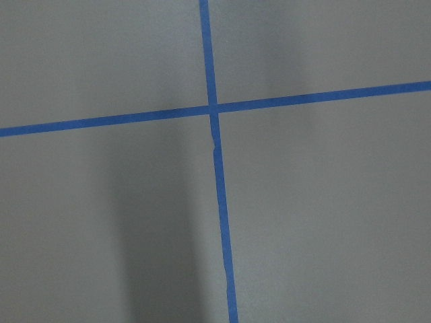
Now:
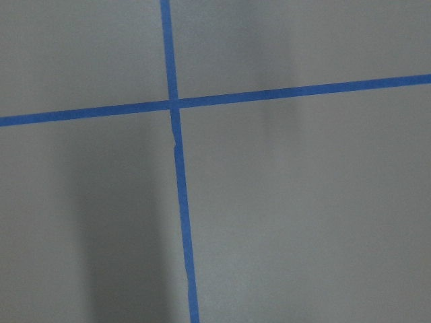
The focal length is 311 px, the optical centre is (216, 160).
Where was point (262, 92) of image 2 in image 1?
[299, 96]
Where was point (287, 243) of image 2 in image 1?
[323, 244]
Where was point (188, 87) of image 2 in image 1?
[227, 93]
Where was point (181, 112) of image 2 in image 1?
[220, 117]
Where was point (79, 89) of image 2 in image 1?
[125, 96]
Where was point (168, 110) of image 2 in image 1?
[208, 115]
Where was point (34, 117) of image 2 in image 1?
[83, 122]
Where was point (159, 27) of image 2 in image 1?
[200, 36]
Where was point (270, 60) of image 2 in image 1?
[306, 66]
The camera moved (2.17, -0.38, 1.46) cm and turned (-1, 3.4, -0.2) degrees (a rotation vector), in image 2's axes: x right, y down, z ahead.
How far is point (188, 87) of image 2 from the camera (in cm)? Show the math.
In image 1: (227, 93)
Lens distortion: small
Corrected for the turn = (227, 93) rotated by (1, -3.4, 0.2) degrees = (209, 87)
Disparity in x = 209 - 188 = 21 px
Pixels from centre = 209 - 216 = -7 px
Depth = (focal length × move right - pixels from centre × move ahead) / disparity = (311 × 2.17 - (-7) × 1.46) / 21 = (674.87 - (-10.22)) / 21 = 685.09 / 21 = 32.6 cm
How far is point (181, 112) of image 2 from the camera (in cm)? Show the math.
In image 1: (220, 117)
Lens distortion: small
Corrected for the turn = (220, 117) rotated by (1, -3.4, 0.2) degrees = (202, 111)
Disparity in x = 202 - 181 = 21 px
Pixels from centre = 202 - 216 = -14 px
Depth = (focal length × move right - pixels from centre × move ahead) / disparity = (311 × 2.17 - (-14) × 1.46) / 21 = (674.87 - (-20.44)) / 21 = 695.31 / 21 = 33.1 cm
